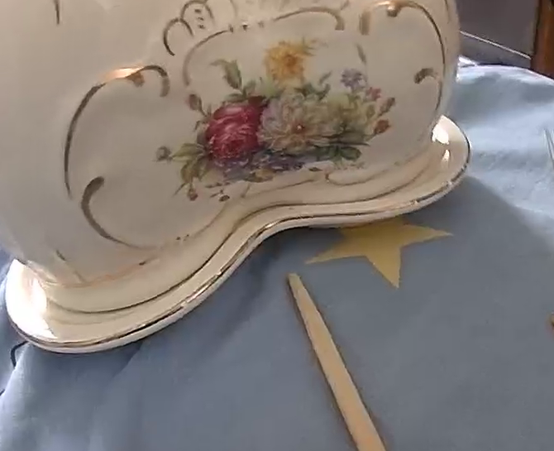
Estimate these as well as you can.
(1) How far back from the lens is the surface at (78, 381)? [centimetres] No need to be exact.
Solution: 15 centimetres
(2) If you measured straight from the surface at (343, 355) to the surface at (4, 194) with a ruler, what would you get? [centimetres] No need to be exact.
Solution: 11 centimetres
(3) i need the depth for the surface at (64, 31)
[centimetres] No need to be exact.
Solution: 10 centimetres
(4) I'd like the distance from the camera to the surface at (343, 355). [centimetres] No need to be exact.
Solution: 15 centimetres
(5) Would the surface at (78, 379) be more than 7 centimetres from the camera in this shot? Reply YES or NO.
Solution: YES
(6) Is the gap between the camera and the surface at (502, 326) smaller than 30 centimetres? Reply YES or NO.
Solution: YES
